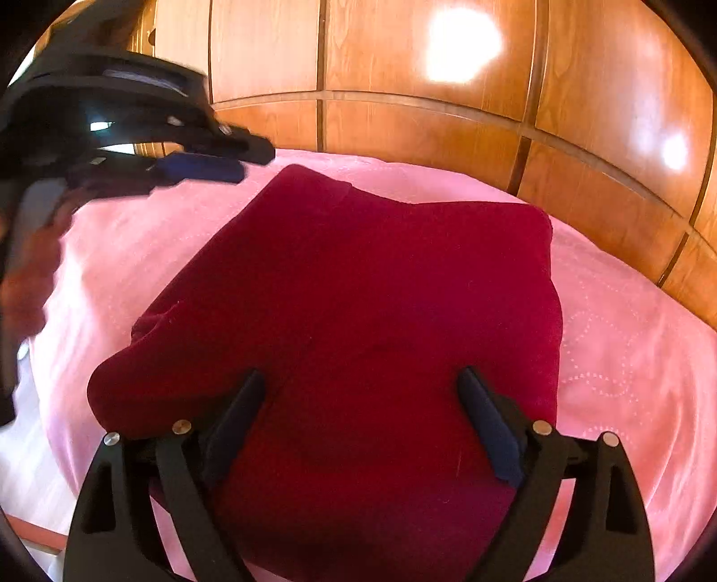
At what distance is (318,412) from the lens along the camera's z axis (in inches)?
4.03

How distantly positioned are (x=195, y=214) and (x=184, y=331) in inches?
11.63

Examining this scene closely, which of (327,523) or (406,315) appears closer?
(327,523)

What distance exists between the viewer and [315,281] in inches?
5.86

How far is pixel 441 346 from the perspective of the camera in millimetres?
121

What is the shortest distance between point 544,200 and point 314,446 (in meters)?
0.485

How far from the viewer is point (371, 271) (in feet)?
0.493

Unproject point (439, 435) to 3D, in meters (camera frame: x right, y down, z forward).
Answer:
(0.032, 0.050, 0.093)

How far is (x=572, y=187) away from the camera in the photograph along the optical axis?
32.0 centimetres

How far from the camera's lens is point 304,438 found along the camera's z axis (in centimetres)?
9.5

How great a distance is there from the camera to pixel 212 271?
0.146 m

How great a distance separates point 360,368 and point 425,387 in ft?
0.094

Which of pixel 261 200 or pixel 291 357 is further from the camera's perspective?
pixel 261 200

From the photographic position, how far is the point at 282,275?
15.2 centimetres

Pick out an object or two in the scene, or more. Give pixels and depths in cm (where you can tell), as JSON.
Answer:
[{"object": "pink bedspread", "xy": [628, 349]}, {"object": "glossy wooden wardrobe", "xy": [426, 112], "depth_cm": 38.4}, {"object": "dark red garment", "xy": [359, 291], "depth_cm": 14.2}]

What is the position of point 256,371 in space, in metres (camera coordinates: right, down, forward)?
(-0.040, 0.028, 0.104)

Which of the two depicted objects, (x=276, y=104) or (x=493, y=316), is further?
(x=276, y=104)

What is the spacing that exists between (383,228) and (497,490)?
0.156 metres
